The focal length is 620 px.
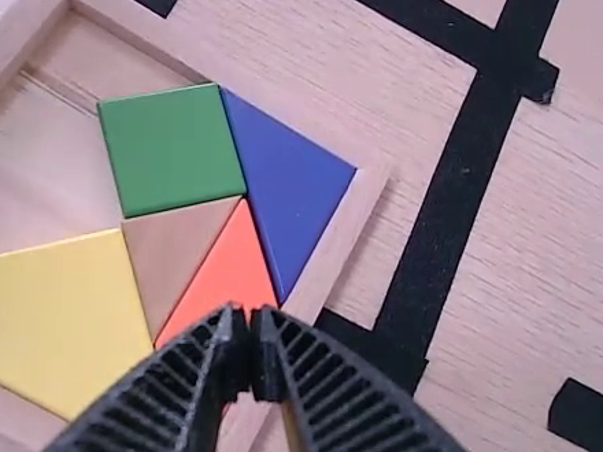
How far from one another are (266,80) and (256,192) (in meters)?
0.042

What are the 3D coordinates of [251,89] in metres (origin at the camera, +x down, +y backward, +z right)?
(-0.042, -0.194, -0.016)

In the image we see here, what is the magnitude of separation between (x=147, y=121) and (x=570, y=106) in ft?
0.491

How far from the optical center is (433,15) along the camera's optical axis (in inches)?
8.81

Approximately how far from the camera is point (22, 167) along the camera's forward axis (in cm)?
17.4

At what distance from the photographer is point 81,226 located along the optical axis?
0.569 ft

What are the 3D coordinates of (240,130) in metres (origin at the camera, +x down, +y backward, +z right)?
(-0.029, -0.187, -0.018)

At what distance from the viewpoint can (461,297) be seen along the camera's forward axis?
0.645 ft

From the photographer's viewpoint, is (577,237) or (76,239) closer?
(76,239)

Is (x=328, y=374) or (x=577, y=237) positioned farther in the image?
(x=577, y=237)

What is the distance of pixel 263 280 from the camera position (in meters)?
0.176

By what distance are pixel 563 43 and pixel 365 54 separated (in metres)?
0.079

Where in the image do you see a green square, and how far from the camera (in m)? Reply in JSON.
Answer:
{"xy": [171, 148], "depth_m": 0.180}

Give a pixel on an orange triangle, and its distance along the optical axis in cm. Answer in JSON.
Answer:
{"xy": [226, 281], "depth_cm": 17.3}

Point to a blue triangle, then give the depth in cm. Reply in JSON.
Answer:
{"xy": [284, 181], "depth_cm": 18.6}

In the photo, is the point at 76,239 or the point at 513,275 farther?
the point at 513,275

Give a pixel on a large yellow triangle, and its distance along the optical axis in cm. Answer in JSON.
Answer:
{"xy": [17, 311], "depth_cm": 15.9}

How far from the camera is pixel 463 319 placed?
195mm

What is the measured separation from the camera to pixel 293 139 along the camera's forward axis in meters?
0.191

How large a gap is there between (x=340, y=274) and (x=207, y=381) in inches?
3.56

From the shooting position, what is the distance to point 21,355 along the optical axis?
0.156 meters
